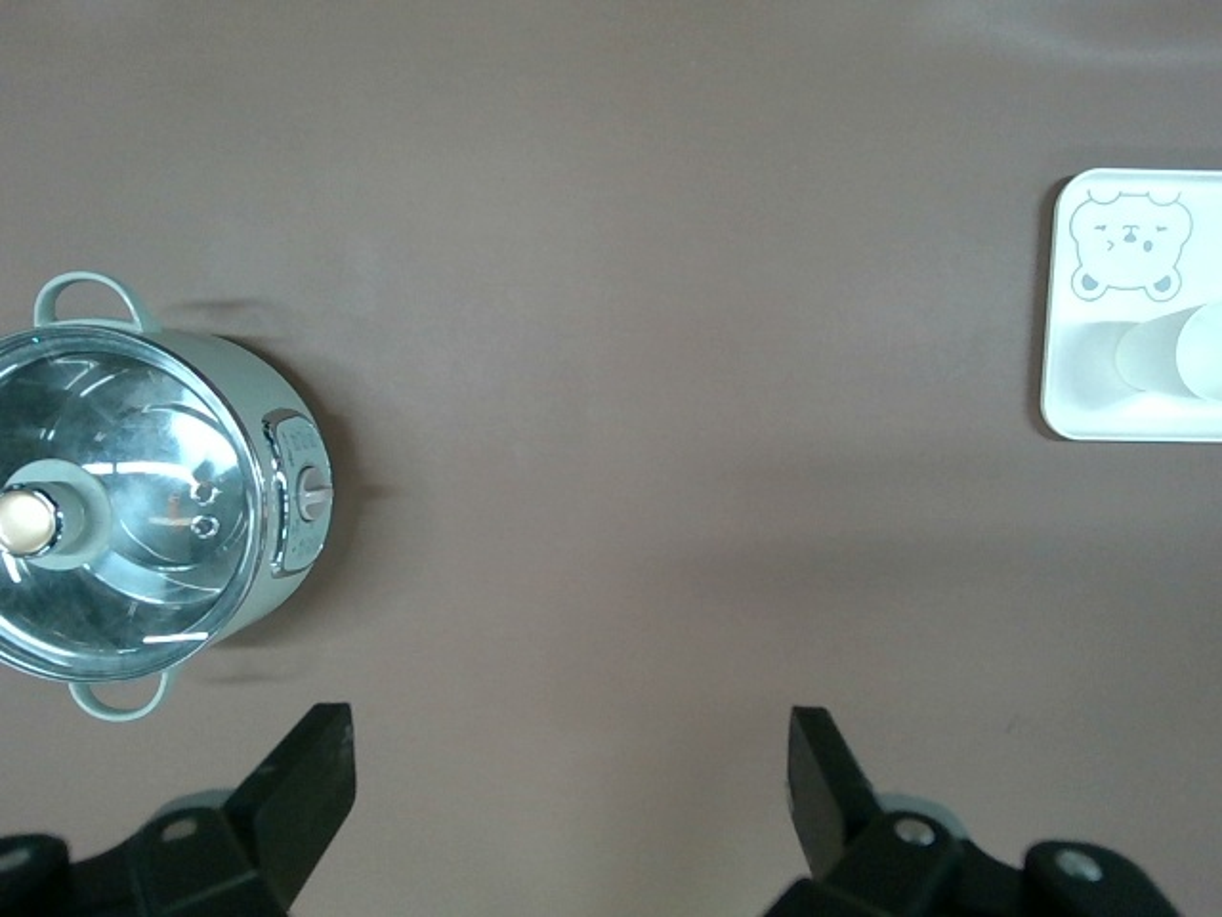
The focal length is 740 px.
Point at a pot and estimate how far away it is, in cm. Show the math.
Location: (167, 467)
Endpoints: (166, 331), (166, 696)
Size in the image = 696 − 331 = 365 px
Actual size ≈ 25.6 cm
Distance from the camera = focal length × actual size / size in the image = 740 × 25.6 / 365 = 51.9 cm
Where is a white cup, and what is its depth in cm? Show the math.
Location: (1169, 354)
Endpoints: (1168, 314), (1168, 394)
Size in the image = 394 − 314 = 80 px
Actual size ≈ 6.2 cm
Distance from the camera = focal length × actual size / size in the image = 740 × 6.2 / 80 = 57.4 cm
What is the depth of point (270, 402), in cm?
53.9
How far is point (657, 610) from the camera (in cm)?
63.9
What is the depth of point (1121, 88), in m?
0.602
